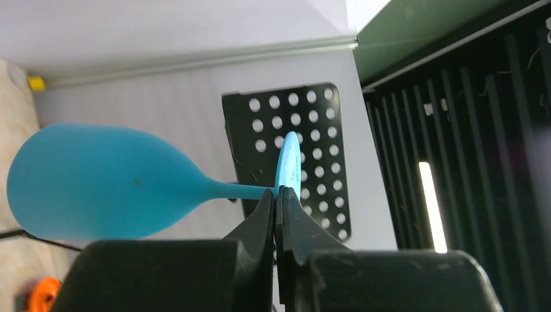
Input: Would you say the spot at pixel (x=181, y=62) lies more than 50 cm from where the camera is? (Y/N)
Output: Y
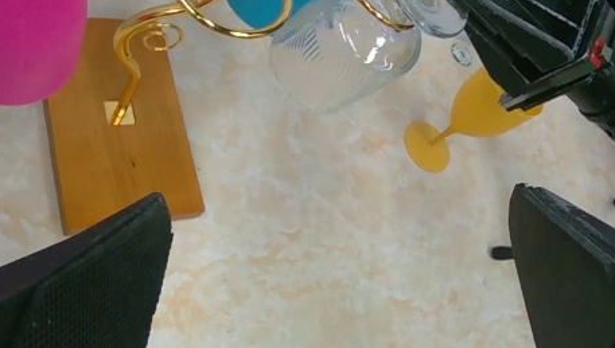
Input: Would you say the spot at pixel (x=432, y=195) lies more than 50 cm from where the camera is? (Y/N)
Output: Y
